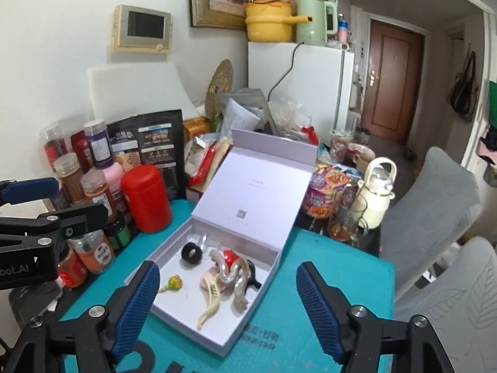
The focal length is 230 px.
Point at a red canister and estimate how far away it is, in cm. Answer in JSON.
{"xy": [142, 183], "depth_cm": 49.3}
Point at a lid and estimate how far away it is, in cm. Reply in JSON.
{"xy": [67, 163], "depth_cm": 40.0}
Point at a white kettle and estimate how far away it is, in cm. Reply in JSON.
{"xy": [377, 183], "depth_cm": 48.1}
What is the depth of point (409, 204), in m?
0.700
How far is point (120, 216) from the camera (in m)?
0.515
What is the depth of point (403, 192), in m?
1.869
